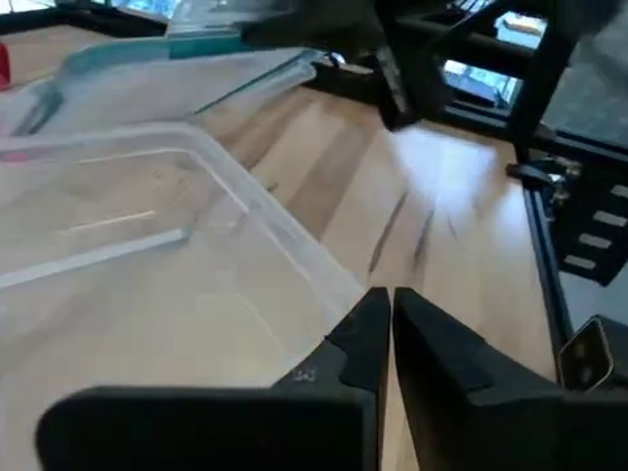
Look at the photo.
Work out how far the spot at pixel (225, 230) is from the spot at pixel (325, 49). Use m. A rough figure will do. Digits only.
0.16
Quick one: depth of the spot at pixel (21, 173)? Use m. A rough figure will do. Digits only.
0.37
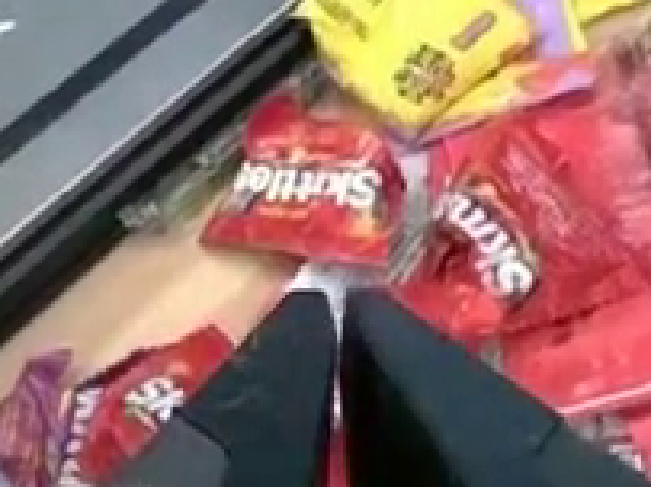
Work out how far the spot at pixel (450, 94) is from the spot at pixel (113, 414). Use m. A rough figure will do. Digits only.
0.16
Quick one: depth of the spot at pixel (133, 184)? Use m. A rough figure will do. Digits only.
0.39
